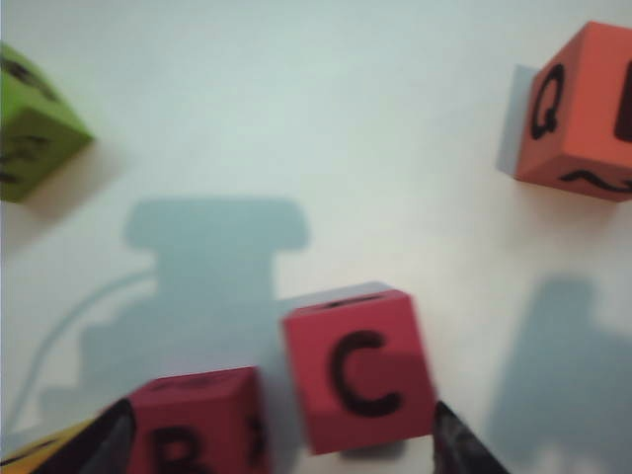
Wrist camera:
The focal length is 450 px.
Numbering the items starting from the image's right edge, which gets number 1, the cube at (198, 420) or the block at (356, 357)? The block.
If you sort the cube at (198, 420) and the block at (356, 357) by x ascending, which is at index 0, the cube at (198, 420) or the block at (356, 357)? The cube.
